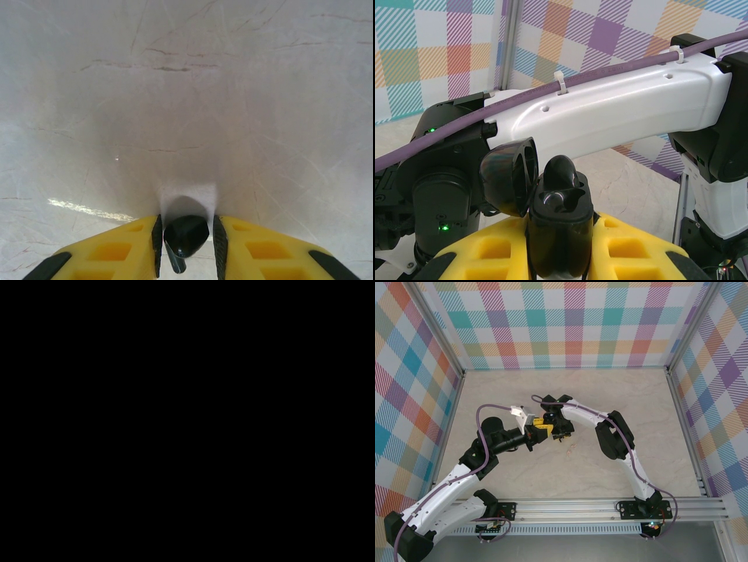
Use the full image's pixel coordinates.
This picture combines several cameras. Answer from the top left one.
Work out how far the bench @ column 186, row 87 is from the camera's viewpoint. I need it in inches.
2.7
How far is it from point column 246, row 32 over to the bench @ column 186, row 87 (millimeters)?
22
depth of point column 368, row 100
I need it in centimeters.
6.6
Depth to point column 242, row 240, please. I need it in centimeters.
6.8
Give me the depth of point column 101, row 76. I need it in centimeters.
6.8
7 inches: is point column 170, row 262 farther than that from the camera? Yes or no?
no
